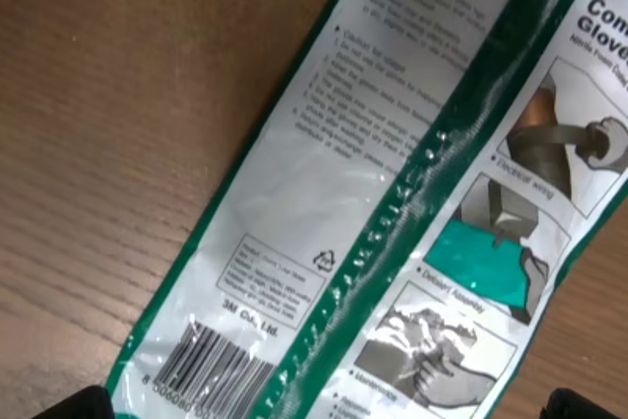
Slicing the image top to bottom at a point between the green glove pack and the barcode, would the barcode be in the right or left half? Left
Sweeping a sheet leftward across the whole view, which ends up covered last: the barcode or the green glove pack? The barcode
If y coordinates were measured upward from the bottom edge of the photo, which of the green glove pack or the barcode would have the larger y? The green glove pack
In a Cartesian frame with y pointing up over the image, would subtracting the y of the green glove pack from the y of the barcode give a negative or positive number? Negative
